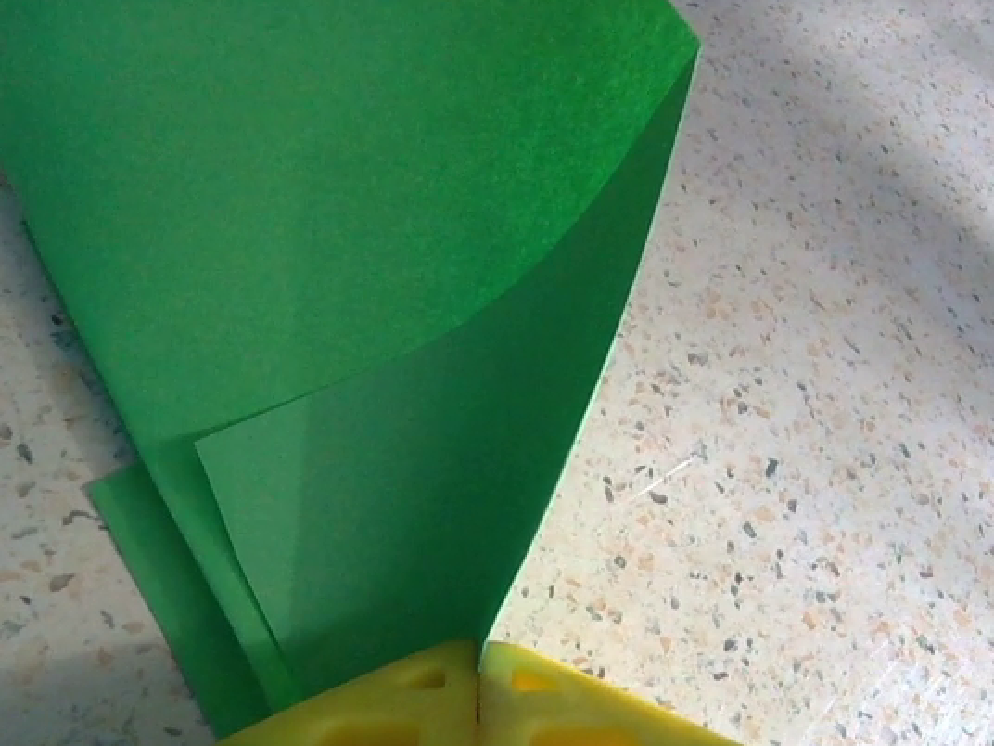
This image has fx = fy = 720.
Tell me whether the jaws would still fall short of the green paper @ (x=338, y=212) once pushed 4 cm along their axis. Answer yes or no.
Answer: yes
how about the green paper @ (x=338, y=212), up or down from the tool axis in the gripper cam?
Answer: up
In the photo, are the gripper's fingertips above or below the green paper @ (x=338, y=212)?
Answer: below
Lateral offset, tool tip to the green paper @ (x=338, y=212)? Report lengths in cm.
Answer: left: 2.9 cm
